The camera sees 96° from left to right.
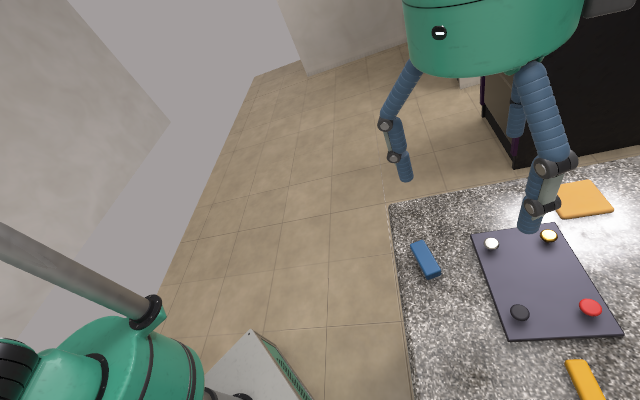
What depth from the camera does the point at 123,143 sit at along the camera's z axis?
12.395ft

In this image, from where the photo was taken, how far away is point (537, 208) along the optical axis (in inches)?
8.13

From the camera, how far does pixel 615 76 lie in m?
1.338

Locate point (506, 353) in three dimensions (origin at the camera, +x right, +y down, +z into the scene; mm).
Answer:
(315, 260, 485)

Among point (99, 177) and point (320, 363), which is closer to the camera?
point (320, 363)

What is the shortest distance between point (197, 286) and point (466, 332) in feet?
6.566

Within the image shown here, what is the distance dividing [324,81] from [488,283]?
3.473 meters

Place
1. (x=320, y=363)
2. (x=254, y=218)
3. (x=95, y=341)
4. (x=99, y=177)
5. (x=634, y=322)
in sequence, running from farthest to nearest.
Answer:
(x=99, y=177)
(x=254, y=218)
(x=320, y=363)
(x=95, y=341)
(x=634, y=322)

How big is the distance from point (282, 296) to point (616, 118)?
207.6 centimetres

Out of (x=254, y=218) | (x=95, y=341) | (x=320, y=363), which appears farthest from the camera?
(x=254, y=218)

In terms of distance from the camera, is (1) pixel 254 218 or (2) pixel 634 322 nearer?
(2) pixel 634 322

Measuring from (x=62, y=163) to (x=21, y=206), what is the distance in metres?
0.597

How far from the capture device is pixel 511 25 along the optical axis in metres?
0.151

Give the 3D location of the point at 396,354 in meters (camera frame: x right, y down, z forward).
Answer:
(0.363, 0.734, 1.362)

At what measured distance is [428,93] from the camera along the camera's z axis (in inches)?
103.95

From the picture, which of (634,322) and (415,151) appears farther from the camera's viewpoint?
(415,151)

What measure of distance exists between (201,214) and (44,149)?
1839mm

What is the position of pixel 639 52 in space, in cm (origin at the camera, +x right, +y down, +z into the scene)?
(140.1, -64.7, 125.8)

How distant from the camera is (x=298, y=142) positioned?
288.9 centimetres

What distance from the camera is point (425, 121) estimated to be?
7.864 feet

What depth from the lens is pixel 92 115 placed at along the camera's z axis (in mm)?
3462

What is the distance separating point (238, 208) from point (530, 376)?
7.681 feet

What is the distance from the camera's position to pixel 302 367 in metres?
1.475
